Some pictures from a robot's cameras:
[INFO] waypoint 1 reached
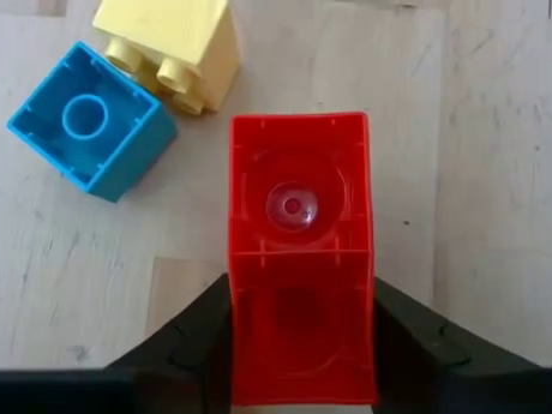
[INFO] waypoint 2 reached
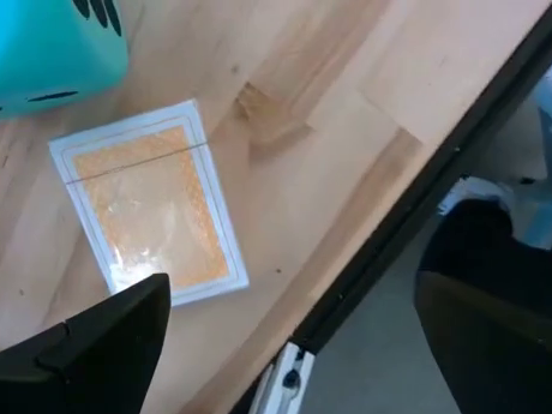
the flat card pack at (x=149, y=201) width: 6.5 cm
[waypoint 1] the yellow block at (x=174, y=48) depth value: 9.9 cm
